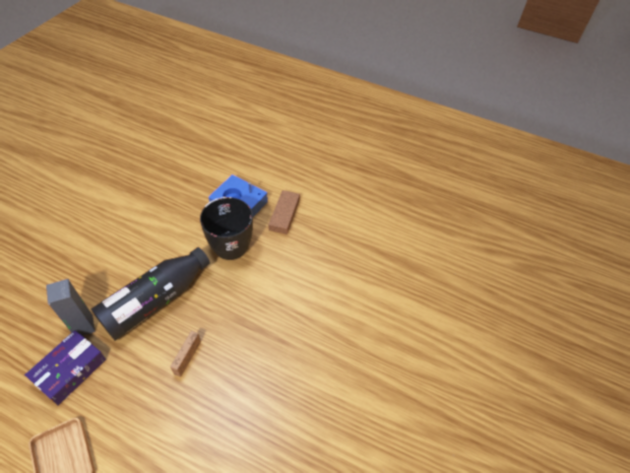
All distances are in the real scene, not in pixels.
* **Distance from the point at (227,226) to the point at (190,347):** 0.205 meters
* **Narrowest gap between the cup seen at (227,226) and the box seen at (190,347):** 0.122 meters
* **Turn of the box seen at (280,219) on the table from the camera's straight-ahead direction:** 11 degrees
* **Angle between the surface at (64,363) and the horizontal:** 0 degrees
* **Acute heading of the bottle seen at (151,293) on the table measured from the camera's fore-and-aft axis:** 42 degrees
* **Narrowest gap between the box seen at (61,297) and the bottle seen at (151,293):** 0.006 meters
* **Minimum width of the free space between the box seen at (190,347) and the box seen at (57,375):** 0.090 meters
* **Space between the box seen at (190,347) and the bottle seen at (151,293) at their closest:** 0.057 meters
